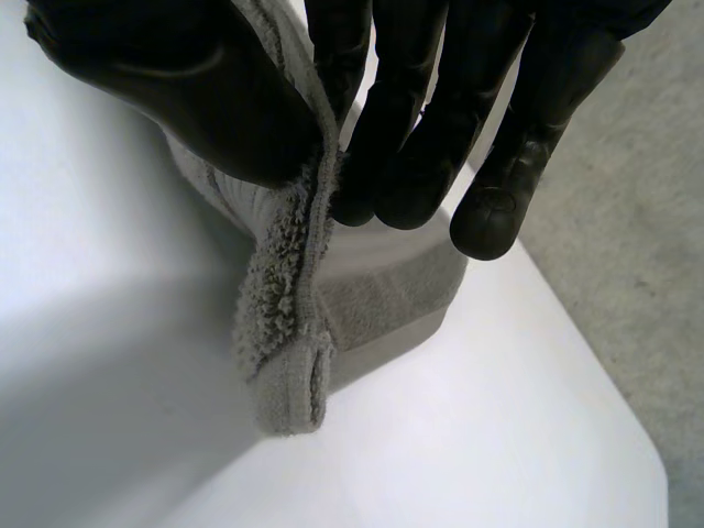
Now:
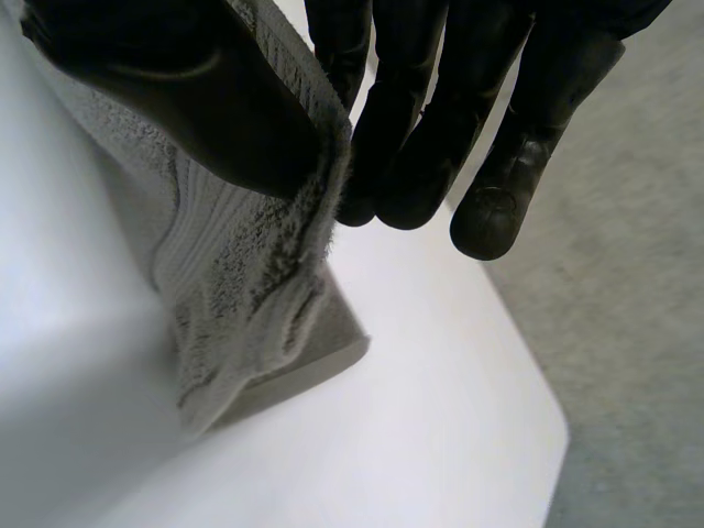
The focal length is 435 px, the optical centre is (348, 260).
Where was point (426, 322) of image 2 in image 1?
[511, 352]
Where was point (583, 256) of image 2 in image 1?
[668, 268]
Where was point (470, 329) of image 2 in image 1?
[552, 356]
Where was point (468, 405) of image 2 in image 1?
[568, 447]
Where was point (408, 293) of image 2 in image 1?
[489, 319]
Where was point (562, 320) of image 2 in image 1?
[647, 340]
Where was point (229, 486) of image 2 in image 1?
out of view
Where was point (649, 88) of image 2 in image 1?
out of view
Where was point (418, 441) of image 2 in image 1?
[531, 499]
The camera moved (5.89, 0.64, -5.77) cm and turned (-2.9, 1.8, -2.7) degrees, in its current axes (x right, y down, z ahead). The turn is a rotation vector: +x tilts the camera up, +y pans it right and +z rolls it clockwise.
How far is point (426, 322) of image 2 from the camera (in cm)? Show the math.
Match in image 1: (511, 352)
Lens distortion: small
Corrected for the turn = (511, 352) rotated by (2.9, -1.8, 2.7) degrees = (490, 335)
Shift in x = 490 - 426 = 64 px
Pixels from centre = 490 - 348 = 142 px
Depth = (focal length * move right - pixels from centre * move ahead) / shift = (435 * 5.89 - 142 * (-5.77)) / 64 = (2562.15 - (-819.34)) / 64 = 3381.49 / 64 = 52.8 cm
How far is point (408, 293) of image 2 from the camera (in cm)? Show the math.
Match in image 1: (489, 319)
Lens distortion: small
Corrected for the turn = (489, 319) rotated by (2.9, -1.8, 2.7) degrees = (471, 302)
Shift in x = 471 - 408 = 63 px
Pixels from centre = 471 - 348 = 123 px
Depth = (focal length * move right - pixels from centre * move ahead) / shift = (435 * 5.89 - 123 * (-5.77)) / 63 = (2562.15 - (-709.71)) / 63 = 3271.86 / 63 = 51.9 cm
